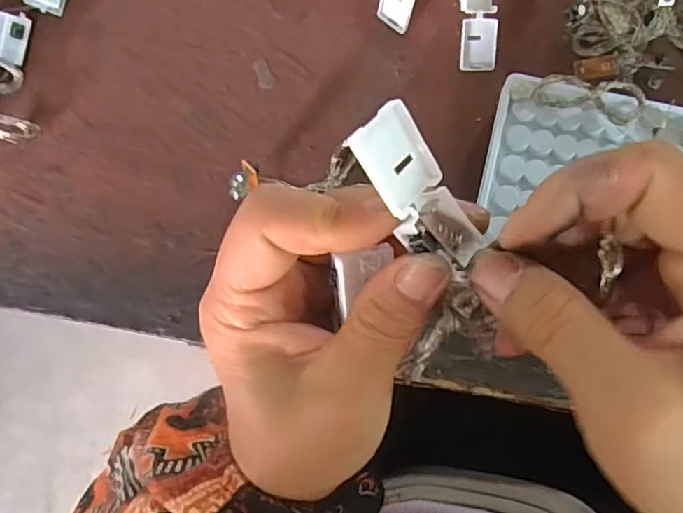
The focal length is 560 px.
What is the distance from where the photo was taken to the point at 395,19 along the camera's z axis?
1.029 ft

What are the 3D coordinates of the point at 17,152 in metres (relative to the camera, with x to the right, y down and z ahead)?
(-0.183, -0.060, 0.344)

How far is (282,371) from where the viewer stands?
184 millimetres

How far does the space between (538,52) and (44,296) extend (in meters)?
0.312

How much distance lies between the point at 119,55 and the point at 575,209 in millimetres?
295

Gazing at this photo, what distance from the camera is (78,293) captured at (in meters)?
0.337

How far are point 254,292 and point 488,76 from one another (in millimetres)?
205

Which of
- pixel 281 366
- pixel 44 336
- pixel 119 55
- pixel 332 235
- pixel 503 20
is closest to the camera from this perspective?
pixel 332 235

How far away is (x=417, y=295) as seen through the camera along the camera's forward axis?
165 millimetres

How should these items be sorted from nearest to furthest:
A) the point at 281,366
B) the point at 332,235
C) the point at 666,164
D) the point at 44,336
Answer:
the point at 666,164 < the point at 332,235 < the point at 281,366 < the point at 44,336

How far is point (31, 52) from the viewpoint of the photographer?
1.125 feet

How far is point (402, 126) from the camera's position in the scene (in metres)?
0.153

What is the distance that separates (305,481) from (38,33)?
30.3 cm

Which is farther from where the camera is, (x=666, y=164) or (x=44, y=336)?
(x=44, y=336)

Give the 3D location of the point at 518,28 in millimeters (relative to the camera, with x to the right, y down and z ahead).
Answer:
(101, -130, 306)

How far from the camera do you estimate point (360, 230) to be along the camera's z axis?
163 millimetres

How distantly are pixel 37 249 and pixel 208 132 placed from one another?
11.7cm

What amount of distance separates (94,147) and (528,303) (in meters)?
0.281

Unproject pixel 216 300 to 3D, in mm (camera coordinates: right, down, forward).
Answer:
(-38, 13, 180)

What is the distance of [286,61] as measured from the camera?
32.8 centimetres

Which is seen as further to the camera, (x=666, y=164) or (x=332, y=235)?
(x=332, y=235)

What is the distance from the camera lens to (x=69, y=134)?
1.126 feet

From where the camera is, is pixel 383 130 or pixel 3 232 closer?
pixel 383 130
